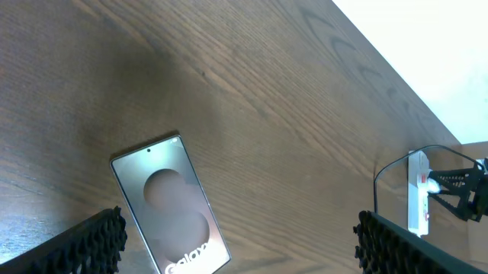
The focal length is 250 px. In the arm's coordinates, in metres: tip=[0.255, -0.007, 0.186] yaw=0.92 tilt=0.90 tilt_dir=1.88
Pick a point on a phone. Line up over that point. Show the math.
Phone: at (158, 181)
Where the gripper would land: (130, 205)
Gap right in the image ≈ 0.025 m
Gap up in the image ≈ 0.025 m
Image right, in the arm's axes = (cos(yaw), sin(yaw)) = (cos(0.92), sin(0.92)) = (0.606, 0.796)
Image up, in the arm's axes = (-sin(yaw), cos(yaw)) = (-0.796, 0.606)
Move = gap right × image right + gap up × image up = 0.025 × (0.606, 0.796) + 0.025 × (-0.796, 0.606) = (-0.005, 0.035) m
Target = tip + move = (0.255, -0.007) + (-0.005, 0.035) = (0.250, 0.028) m
Length of the move = √((-0.005)² + 0.035²) = 0.035 m
Lined up before moving (within 0.02 m)? 0.035 ≥ 0.02, so no
